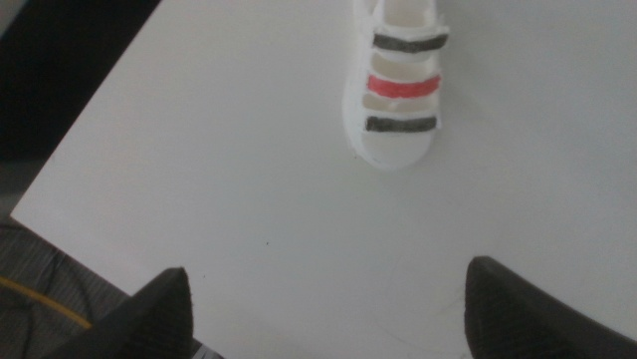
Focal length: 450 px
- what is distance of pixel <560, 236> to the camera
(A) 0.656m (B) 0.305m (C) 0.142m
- (B)
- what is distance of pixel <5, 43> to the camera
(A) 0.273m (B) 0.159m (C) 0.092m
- (A)
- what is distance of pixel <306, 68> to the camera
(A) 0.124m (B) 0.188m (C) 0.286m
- (C)
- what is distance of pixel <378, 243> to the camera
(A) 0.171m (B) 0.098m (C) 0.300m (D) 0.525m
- (C)
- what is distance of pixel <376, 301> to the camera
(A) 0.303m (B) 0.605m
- (A)
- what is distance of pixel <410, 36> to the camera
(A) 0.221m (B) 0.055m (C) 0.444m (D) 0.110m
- (A)
